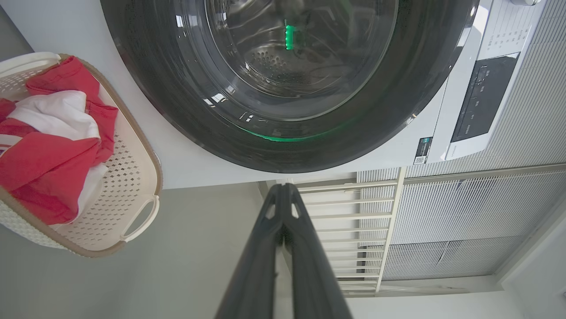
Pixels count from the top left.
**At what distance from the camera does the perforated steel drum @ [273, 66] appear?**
40.4 centimeters

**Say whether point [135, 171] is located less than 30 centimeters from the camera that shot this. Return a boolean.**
False

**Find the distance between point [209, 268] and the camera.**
98.6 centimeters

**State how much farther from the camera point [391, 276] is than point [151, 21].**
189.8 centimeters

